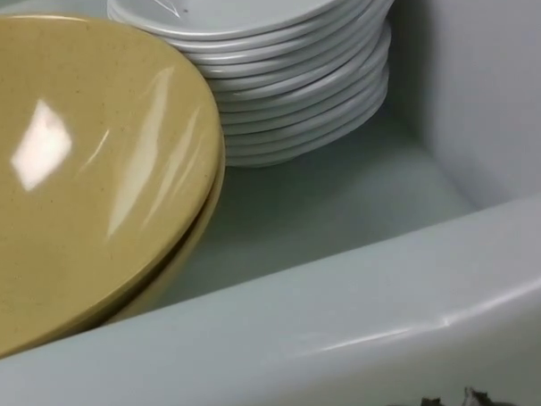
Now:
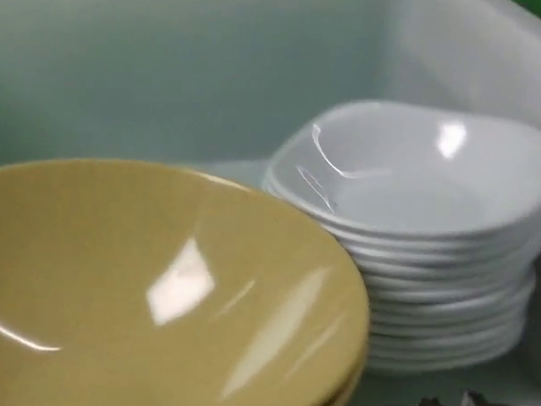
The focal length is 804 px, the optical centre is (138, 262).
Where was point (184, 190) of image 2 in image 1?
[24, 37]
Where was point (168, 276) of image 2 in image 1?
[31, 133]
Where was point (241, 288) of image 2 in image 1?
[106, 126]
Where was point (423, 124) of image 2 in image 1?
out of view
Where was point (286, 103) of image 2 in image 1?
out of view
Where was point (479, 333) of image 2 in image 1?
[346, 107]
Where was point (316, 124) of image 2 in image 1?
out of view
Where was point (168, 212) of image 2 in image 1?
[14, 66]
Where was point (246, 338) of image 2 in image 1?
[122, 176]
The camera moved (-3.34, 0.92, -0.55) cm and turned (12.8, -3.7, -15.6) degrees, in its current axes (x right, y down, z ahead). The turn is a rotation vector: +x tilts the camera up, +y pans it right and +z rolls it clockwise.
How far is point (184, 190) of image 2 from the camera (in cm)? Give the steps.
Same point in image 1: (24, 37)
Lens distortion: small
Without the rotation = (24, 37) rotated by (-12.8, 3.7, 15.6) degrees = (118, 207)
Shift in x = 118 - 184 = -66 px
Pixels from centre = 118 - 138 = -20 px
Depth = (focal length × move right - pixels from centre × move ahead) / shift = (804 × (-3.34) - (-20) × (-0.55)) / (-66) = (-2685.36 - 11) / (-66) = -2696.36 / (-66) = 40.9 cm
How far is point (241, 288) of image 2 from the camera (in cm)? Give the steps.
Same point in image 1: (106, 126)
Lens distortion: small
Without the rotation = (106, 126) rotated by (-12.8, 3.7, 15.6) degrees = (171, 308)
Shift in x = 171 - 241 = -70 px
Pixels from centre = 171 - 138 = 33 px
Depth = (focal length × move right - pixels from centre × move ahead) / shift = (804 × (-3.34) - 33 × (-0.55)) / (-70) = (-2685.36 - (-18.15)) / (-70) = -2667.21 / (-70) = 38.1 cm
